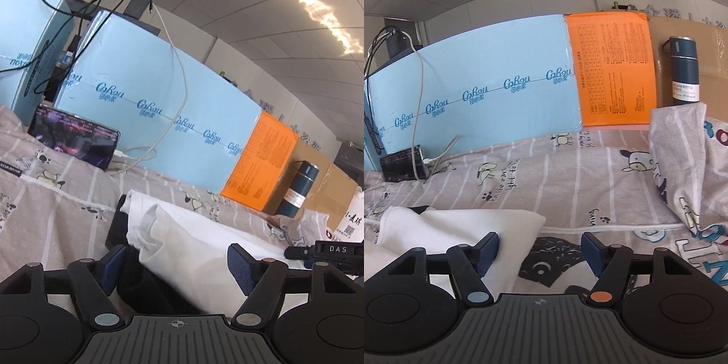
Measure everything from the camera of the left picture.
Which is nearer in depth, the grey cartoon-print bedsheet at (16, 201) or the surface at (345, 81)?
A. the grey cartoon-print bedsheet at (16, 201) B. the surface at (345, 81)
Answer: A. the grey cartoon-print bedsheet at (16, 201)
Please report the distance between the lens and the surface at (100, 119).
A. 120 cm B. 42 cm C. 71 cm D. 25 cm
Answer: B. 42 cm
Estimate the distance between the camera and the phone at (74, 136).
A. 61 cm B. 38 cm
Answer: B. 38 cm
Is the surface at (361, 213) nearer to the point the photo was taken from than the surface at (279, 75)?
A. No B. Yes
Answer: B. Yes
